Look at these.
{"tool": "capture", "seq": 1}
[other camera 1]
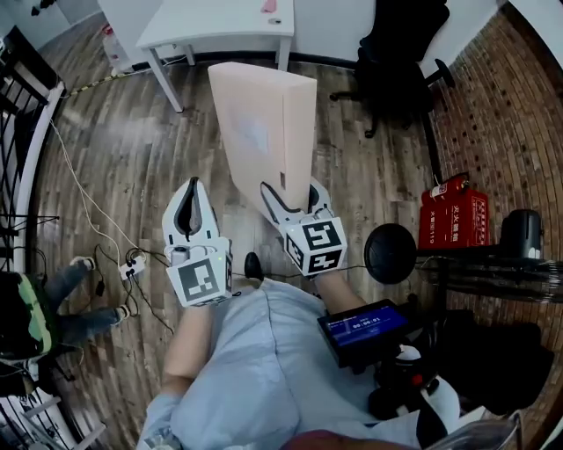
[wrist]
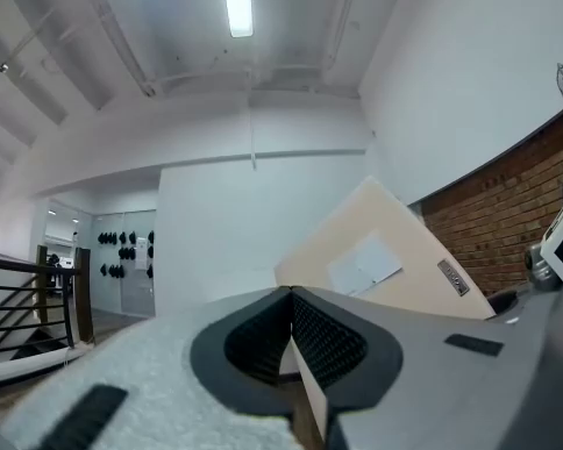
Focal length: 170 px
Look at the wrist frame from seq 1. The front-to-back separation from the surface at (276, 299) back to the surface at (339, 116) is 1.75 metres.
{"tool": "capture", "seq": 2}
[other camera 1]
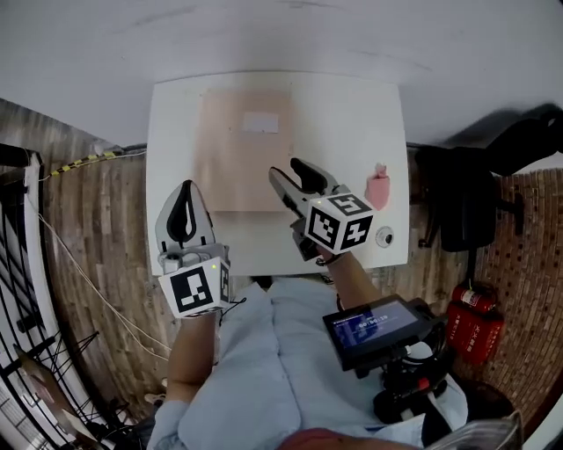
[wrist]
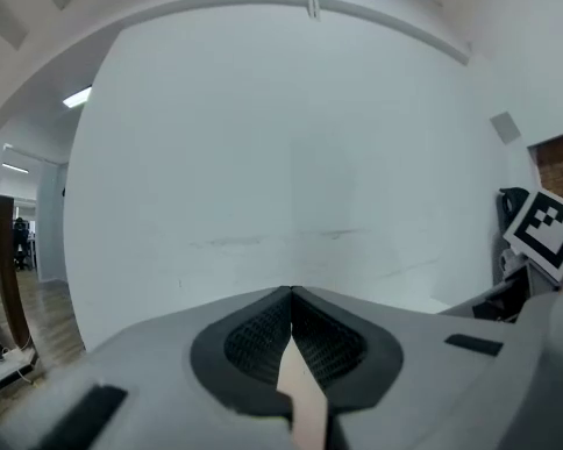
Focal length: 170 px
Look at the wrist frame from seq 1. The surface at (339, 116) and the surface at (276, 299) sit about 2.34 metres from each other.
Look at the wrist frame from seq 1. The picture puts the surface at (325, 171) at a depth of 1.75 metres.
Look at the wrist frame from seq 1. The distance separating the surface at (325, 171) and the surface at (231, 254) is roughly 1.25 metres.
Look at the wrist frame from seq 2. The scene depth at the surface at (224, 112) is 0.47 metres.
